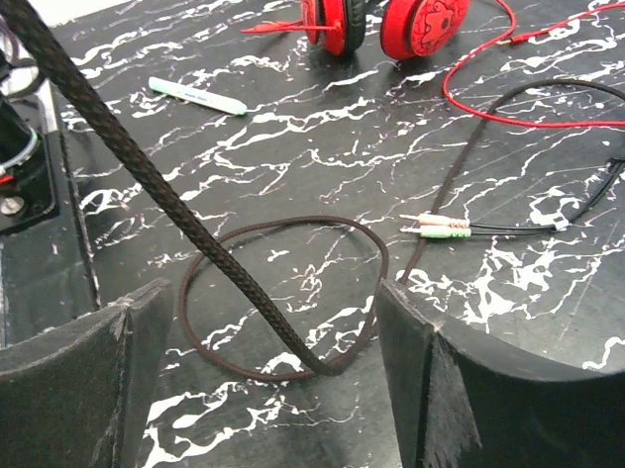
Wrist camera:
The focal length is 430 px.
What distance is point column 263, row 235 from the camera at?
33.0 centimetres.
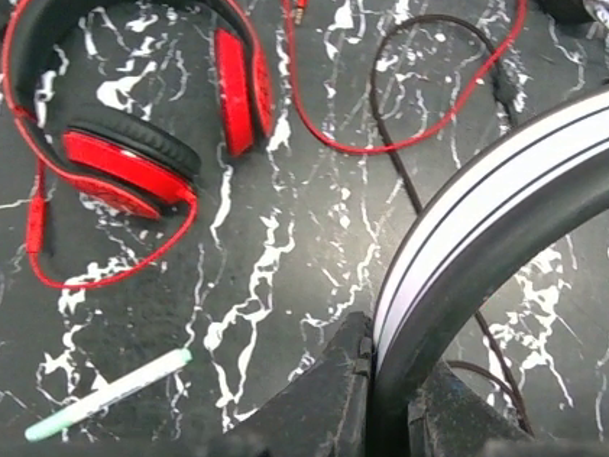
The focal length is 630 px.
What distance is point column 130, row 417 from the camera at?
47.1 centimetres.
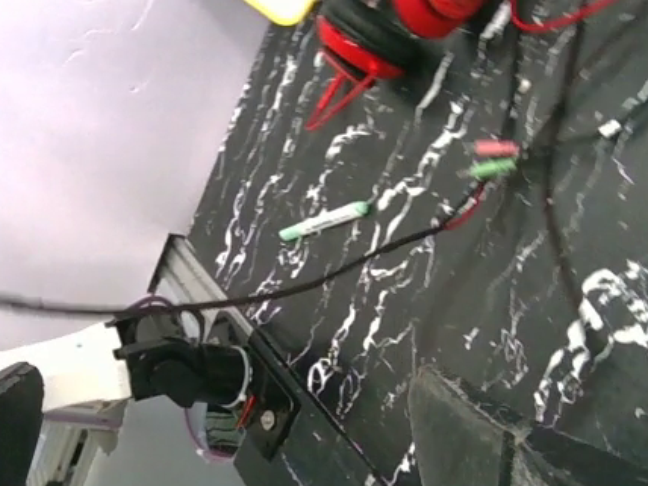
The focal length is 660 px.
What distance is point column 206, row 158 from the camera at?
89.3 centimetres.
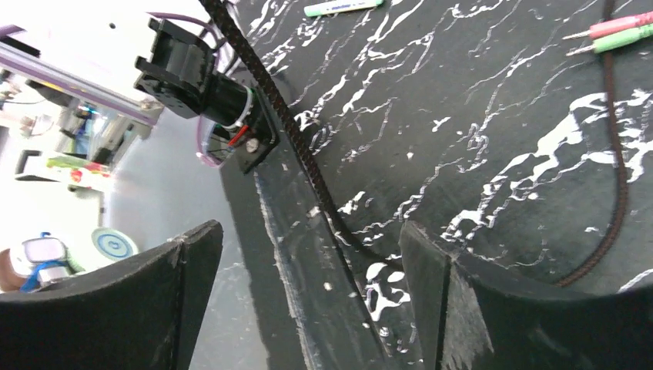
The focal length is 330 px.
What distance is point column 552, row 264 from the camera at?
19.6 centimetres.
